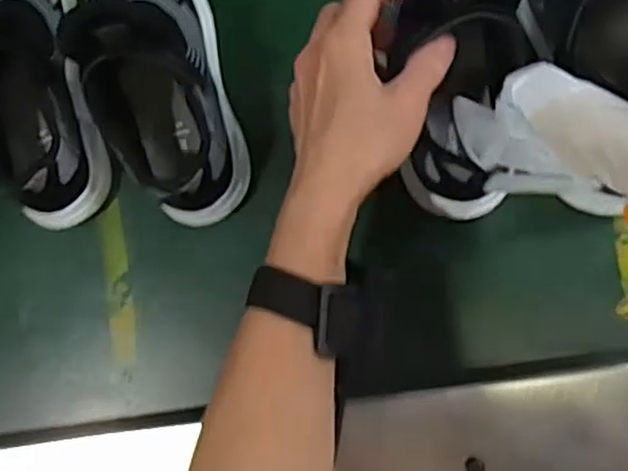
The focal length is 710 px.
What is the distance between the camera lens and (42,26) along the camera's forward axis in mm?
466

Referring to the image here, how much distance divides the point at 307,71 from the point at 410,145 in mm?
68

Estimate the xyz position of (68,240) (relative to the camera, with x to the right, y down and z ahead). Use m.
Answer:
(-0.184, 0.004, 0.514)

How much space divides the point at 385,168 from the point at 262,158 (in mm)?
163

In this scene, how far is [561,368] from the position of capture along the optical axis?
1.578 ft

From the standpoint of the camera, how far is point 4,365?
20.31 inches

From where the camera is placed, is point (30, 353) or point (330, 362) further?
point (30, 353)

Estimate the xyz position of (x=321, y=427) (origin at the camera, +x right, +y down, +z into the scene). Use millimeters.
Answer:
(3, 91, 337)

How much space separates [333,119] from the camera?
356mm

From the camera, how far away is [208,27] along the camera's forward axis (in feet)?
1.598

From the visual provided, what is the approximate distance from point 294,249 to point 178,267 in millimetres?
196

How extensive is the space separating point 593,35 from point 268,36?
213mm

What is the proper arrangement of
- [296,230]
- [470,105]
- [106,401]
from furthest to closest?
[106,401], [470,105], [296,230]

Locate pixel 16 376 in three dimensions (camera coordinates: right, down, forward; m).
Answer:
(-0.224, 0.106, 0.513)

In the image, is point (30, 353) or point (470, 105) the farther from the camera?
point (30, 353)

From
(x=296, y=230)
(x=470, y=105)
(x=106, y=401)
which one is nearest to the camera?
(x=296, y=230)

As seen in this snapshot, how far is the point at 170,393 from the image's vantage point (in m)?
0.508

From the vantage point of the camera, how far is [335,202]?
1.135ft

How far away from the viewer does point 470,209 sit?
454 millimetres

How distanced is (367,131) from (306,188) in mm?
42

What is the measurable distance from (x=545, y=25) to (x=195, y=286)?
0.957 feet

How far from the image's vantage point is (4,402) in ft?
1.680

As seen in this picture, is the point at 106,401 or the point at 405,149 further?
the point at 106,401
